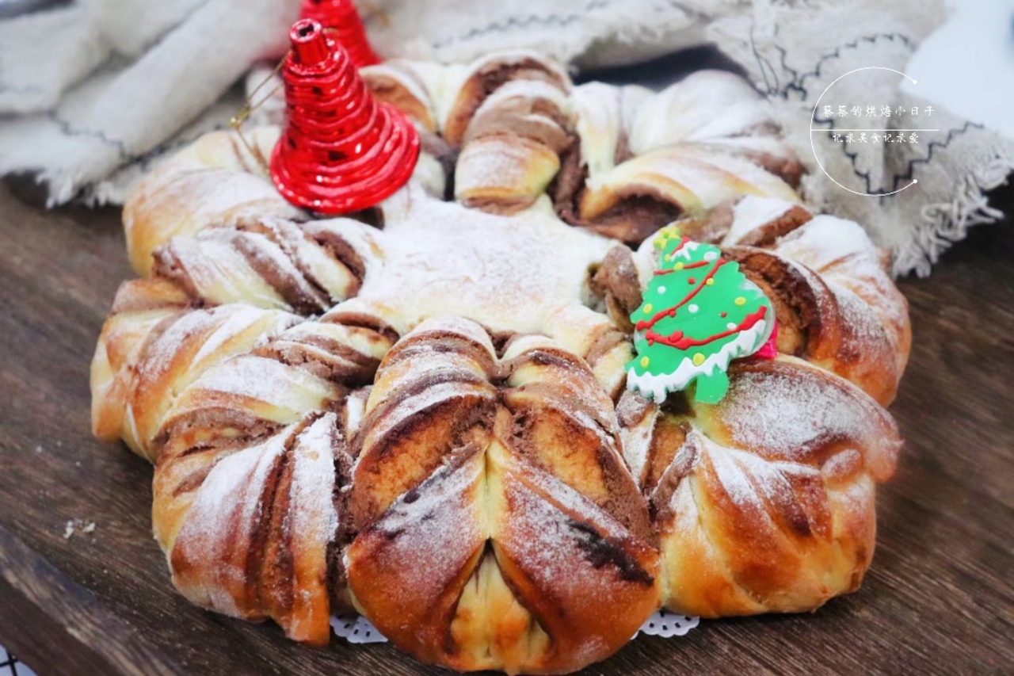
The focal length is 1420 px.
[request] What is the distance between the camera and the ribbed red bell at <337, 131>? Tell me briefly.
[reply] Looks like 48.3 cm.
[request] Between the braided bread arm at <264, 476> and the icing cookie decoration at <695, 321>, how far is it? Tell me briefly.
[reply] 13.3 cm or so.
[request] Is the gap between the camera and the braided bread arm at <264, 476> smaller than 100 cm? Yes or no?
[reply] Yes
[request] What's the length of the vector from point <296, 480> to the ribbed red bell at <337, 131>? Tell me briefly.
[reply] I get 13.5 cm.
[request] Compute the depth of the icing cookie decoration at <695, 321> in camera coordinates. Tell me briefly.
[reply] 41.6 cm or so.
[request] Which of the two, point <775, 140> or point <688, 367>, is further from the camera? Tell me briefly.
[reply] Point <775, 140> is further away.
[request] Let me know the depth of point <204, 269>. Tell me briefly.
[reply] About 46.0 cm from the camera.
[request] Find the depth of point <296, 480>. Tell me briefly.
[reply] Roughly 40.5 cm.
